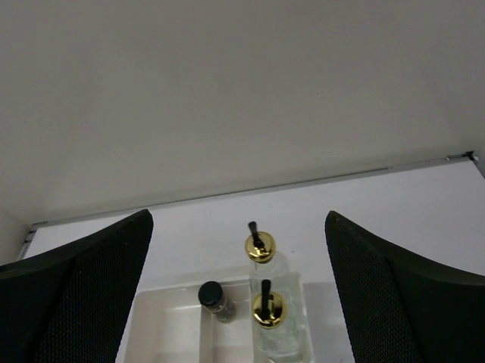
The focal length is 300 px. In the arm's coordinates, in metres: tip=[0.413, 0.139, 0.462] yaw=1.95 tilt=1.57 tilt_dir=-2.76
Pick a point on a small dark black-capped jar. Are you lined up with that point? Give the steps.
Small dark black-capped jar: pixel (213, 298)
Where the gripper would land if lowered vertically: (311, 352)
Offset right in the picture ≈ -0.142 m
Offset up in the picture ≈ 0.077 m
Picture right, in the arm's axes = (cos(yaw), sin(yaw)) = (cos(1.95), sin(1.95)) = (-0.370, 0.929)
Picture up, in the arm's axes = (-sin(yaw), cos(yaw)) = (-0.929, -0.370)
Move = offset right * picture right + offset up * picture up = -0.142 * (-0.370, 0.929) + 0.077 * (-0.929, -0.370) = (-0.019, -0.160) m
Goal = tip + move = (0.413, 0.139) + (-0.019, -0.160) = (0.394, -0.021) m
Length of the move = sqrt((-0.019)^2 + (-0.160)^2) = 0.161 m
Lined up (within 0.02 m)? 0.161 >= 0.02, so no
